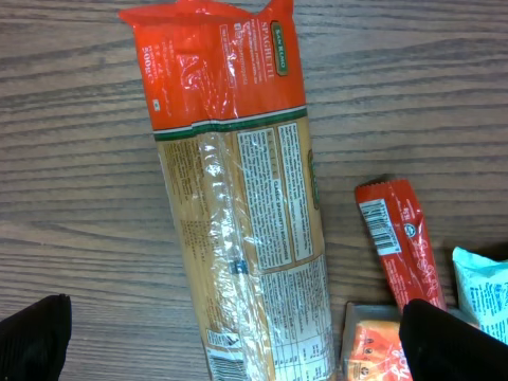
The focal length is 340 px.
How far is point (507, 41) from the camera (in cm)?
18.6
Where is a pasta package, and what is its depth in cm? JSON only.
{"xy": [218, 54], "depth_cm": 15.8}
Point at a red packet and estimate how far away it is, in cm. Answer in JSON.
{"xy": [387, 202], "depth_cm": 19.4}
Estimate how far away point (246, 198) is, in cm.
17.5
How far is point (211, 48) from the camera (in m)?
0.158
